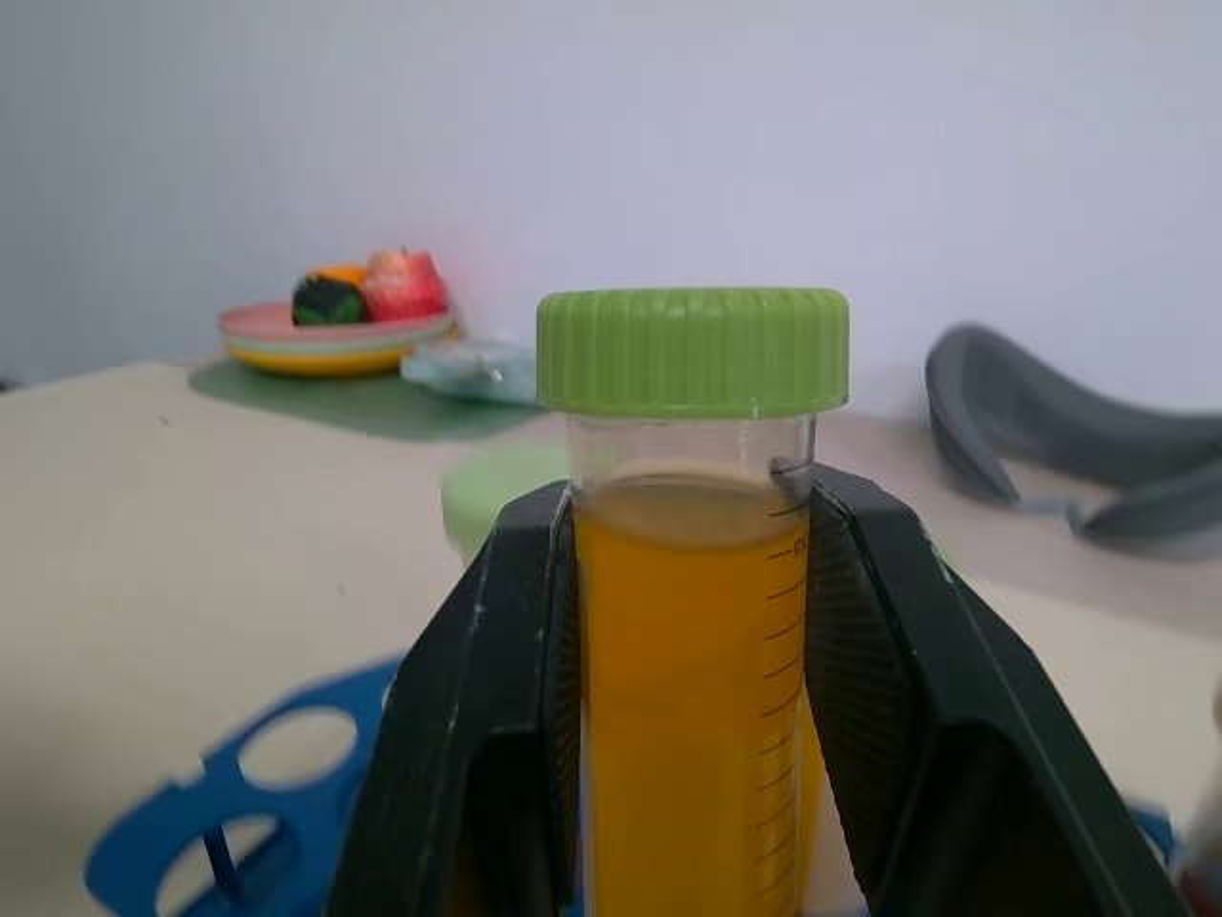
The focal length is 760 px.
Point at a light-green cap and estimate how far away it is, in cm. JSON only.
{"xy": [711, 352], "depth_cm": 7.0}
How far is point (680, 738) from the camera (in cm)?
8.1
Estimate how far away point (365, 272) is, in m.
0.73
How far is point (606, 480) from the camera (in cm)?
8.0
